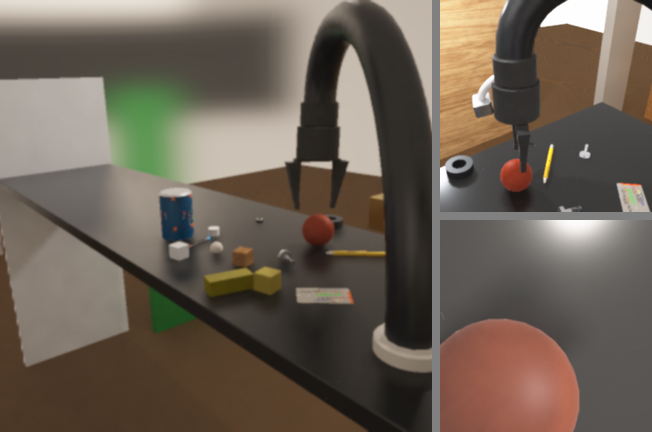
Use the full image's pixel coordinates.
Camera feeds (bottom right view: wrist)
(1) Say the depth of the surface at (445, 395).
A) 130 millimetres
B) 1279 millimetres
C) 597 millimetres
D) 278 millimetres
Solution: A
(2) Under 500 millimetres from the camera, the surface at (587, 402)?
A) No
B) Yes
Solution: B
(3) depth from camera for the ball at (498, 400)
A) 509 millimetres
B) 253 millimetres
C) 126 millimetres
D) 63 millimetres
Solution: C
(4) how far away is the surface at (651, 376) from the camera in this shot
A) 318 millimetres
B) 194 millimetres
C) 118 millimetres
Solution: B
